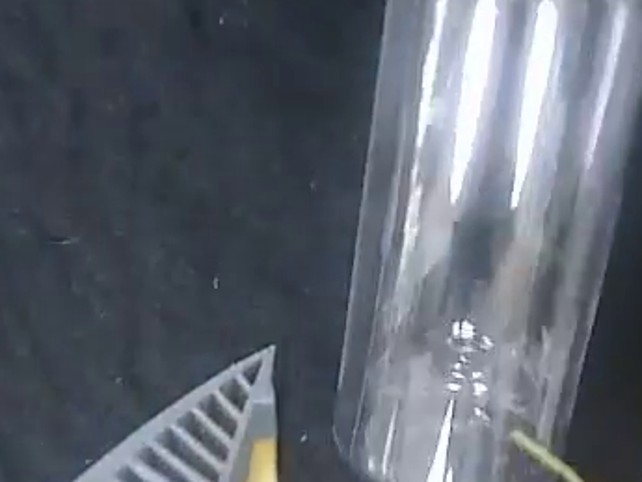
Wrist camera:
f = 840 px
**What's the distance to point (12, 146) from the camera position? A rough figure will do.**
I'd say 18 cm.

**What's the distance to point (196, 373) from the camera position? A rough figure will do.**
I'd say 19 cm.

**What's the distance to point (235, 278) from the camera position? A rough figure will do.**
I'd say 18 cm.

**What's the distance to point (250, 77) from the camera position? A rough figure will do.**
I'd say 18 cm.

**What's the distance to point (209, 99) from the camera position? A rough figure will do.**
I'd say 18 cm.

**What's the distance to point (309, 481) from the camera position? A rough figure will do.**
I'd say 19 cm.

